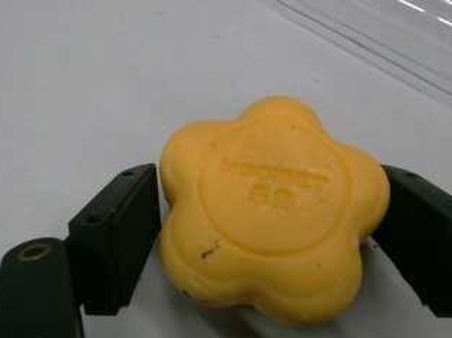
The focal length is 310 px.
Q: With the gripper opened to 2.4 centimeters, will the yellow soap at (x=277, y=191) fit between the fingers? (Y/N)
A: N
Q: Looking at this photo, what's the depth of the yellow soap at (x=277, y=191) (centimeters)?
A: 8
